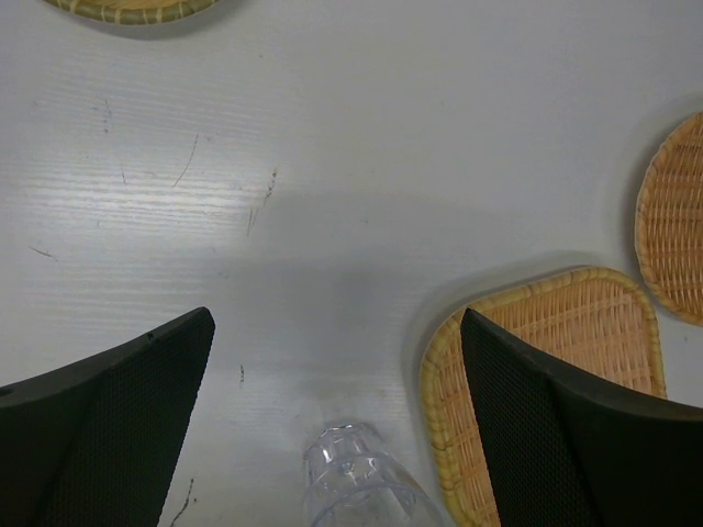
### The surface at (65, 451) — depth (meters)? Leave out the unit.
0.07

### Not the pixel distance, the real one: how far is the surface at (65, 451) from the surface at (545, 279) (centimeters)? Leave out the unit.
31

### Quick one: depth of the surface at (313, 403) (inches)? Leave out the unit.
12

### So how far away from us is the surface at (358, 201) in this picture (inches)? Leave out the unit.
12

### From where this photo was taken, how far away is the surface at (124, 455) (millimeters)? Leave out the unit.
92

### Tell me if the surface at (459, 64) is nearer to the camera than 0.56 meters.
Yes.

